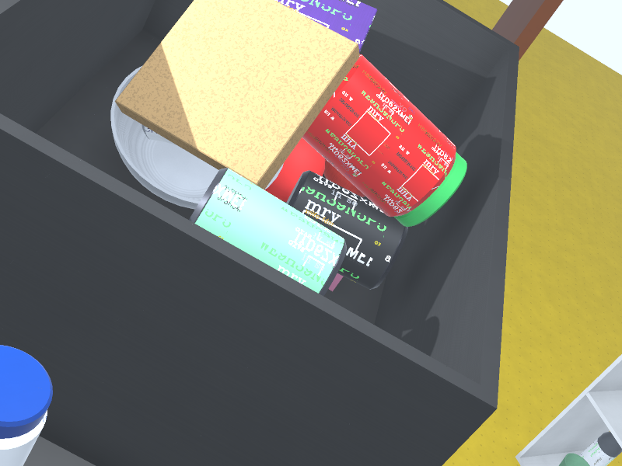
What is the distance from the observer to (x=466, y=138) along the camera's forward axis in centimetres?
99.2

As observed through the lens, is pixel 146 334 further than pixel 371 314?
No

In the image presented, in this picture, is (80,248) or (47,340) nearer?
(80,248)

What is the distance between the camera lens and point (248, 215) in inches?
26.02

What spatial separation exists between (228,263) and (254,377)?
0.281 feet

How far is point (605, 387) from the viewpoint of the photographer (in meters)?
2.268

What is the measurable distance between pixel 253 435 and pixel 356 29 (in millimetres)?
430

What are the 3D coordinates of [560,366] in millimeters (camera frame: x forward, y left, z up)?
(2820, -750, -400)

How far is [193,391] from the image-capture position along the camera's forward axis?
60.5cm

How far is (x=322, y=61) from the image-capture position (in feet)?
2.371

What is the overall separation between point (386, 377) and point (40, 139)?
0.809 feet

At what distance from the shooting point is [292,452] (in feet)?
2.021

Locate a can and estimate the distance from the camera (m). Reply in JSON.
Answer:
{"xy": [354, 224], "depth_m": 0.845}

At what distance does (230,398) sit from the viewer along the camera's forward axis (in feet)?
1.975

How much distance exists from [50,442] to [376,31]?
2.010 feet

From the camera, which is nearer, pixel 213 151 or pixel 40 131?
pixel 213 151

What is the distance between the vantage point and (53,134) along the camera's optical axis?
903mm

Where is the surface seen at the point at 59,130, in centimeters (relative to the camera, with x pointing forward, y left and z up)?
(91.3, 24.4, 10.0)
